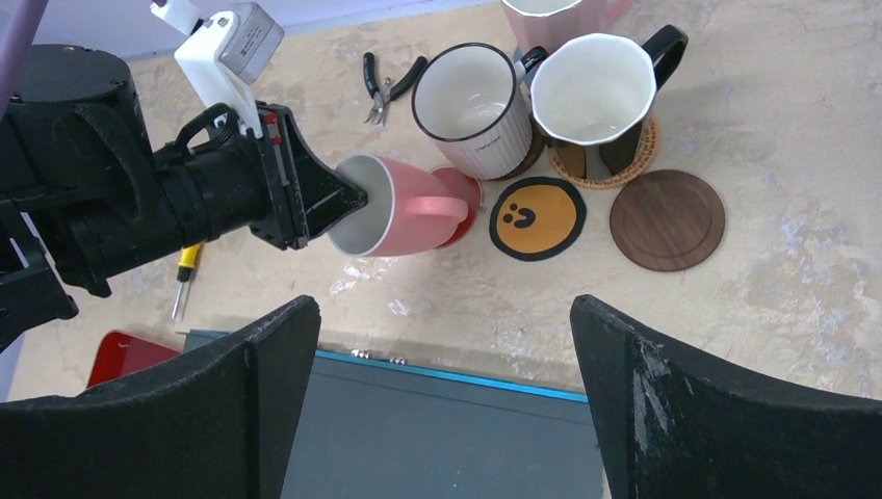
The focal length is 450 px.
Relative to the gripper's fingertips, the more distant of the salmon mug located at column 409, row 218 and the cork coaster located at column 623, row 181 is the cork coaster.
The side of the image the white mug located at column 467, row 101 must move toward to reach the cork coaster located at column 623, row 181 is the right.
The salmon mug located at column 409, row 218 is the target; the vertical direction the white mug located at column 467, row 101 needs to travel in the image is down.
